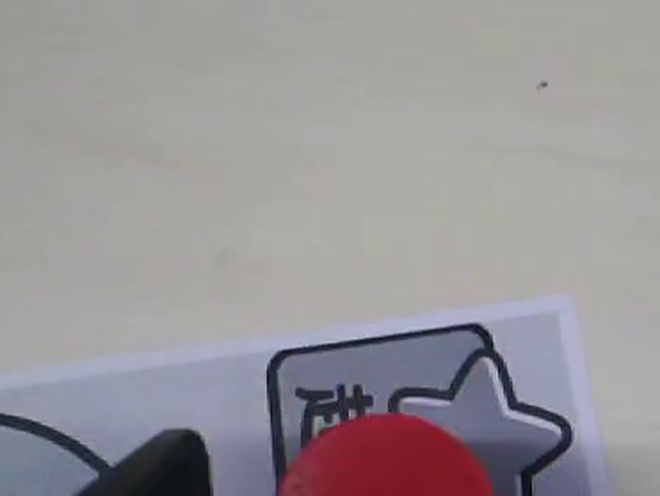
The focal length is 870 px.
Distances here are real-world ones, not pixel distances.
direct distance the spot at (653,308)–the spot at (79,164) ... 5 inches
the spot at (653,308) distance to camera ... 7 inches
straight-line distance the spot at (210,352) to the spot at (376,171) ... 2 inches
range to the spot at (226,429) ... 7 inches
